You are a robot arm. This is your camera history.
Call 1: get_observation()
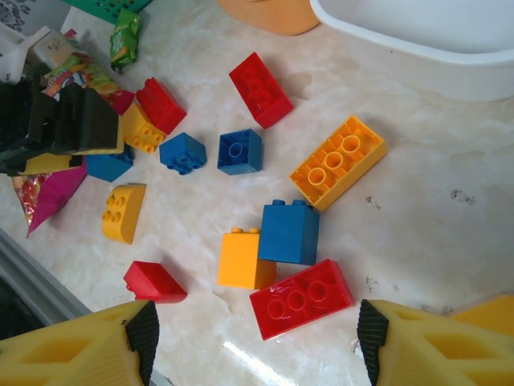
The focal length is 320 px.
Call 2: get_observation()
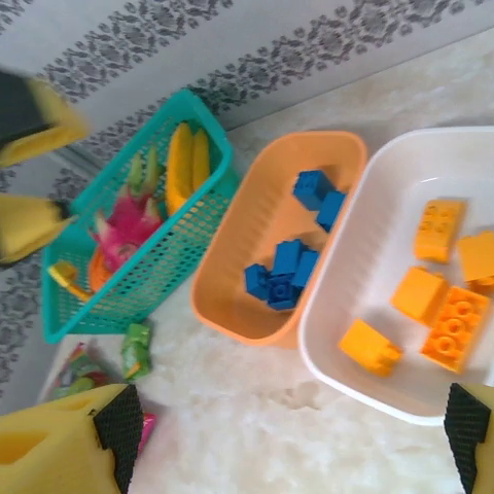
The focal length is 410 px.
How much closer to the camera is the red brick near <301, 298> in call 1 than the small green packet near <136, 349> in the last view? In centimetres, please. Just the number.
33.8
